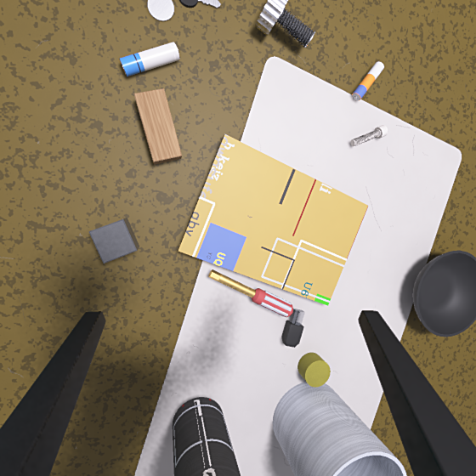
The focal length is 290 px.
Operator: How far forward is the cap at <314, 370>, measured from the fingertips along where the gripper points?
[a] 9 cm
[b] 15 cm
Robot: a
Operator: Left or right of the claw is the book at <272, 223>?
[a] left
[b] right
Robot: b
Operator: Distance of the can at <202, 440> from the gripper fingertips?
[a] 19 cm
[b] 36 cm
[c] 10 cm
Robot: a
